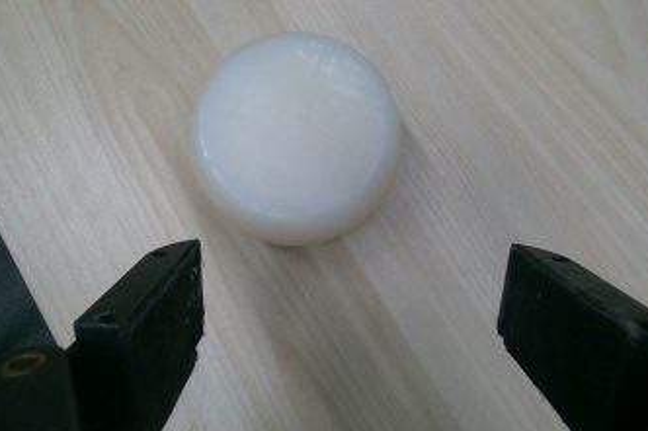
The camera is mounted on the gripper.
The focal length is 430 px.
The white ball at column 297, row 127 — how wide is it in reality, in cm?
6.2
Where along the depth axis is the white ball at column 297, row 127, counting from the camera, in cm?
12.5
